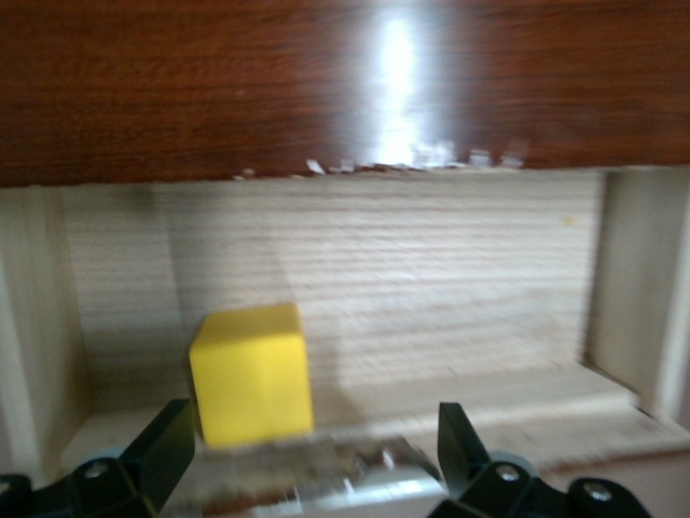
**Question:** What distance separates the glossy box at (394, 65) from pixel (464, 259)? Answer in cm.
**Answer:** About 13.7 centimetres, straight-line.

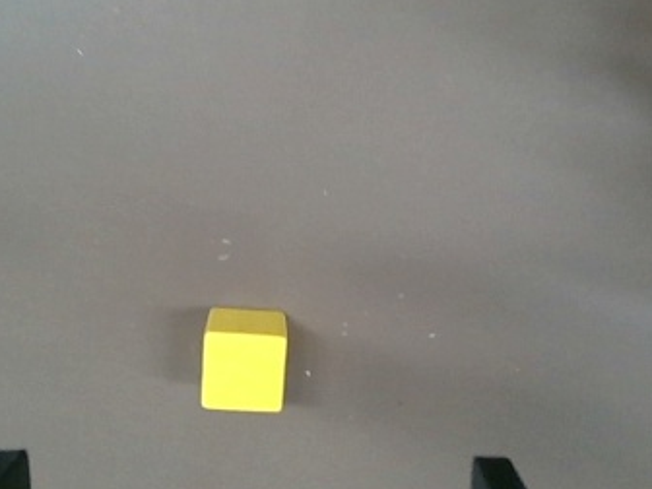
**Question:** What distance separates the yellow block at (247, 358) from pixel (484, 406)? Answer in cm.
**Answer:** About 17.5 centimetres, straight-line.

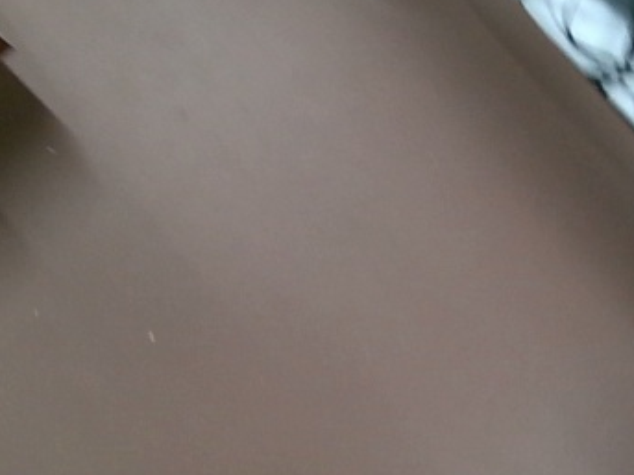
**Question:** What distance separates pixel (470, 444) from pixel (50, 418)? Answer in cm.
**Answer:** About 37.6 centimetres, straight-line.

